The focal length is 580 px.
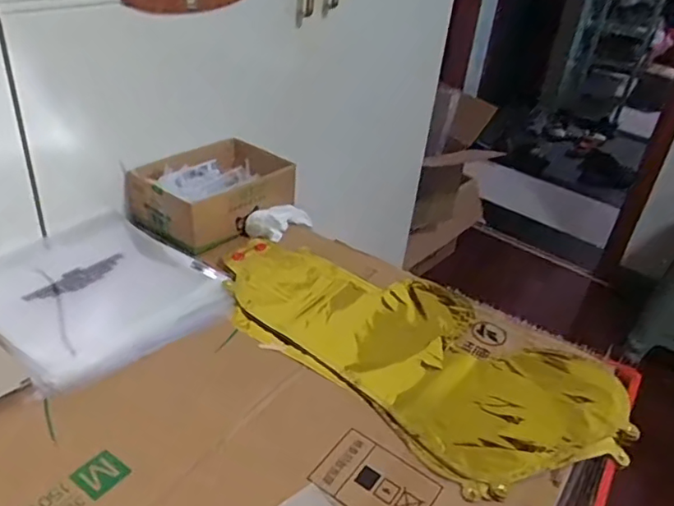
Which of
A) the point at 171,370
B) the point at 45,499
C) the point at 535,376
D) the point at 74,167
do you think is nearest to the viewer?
the point at 45,499

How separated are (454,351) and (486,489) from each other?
162mm

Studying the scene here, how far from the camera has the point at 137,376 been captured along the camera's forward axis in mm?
533

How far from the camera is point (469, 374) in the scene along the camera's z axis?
58.1 centimetres

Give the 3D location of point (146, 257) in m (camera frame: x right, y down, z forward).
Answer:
(-0.226, 0.005, 0.686)

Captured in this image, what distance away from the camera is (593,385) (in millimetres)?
605

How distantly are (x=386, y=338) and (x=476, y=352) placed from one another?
0.100 metres

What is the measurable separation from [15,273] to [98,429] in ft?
0.903

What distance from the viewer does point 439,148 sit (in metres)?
1.937

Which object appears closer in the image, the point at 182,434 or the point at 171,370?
the point at 182,434

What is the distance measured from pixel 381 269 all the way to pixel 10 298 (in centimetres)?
44.0

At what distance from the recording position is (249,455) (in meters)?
0.476

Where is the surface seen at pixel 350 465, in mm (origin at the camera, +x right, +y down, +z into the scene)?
(11, 177, 480)

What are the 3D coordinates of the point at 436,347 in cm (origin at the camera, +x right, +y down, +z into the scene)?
(10.5, 9.9, 60.9)

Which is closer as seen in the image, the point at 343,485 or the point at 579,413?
the point at 343,485

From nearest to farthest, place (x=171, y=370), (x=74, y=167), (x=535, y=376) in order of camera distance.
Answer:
1. (x=171, y=370)
2. (x=535, y=376)
3. (x=74, y=167)

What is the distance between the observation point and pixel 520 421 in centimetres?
53.8

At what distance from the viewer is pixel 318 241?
776 millimetres

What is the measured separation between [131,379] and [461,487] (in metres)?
0.307

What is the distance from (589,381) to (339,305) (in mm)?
280

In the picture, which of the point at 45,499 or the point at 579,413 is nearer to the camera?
the point at 45,499

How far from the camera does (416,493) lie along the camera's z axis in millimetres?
466

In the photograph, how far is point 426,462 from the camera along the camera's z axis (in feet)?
1.613
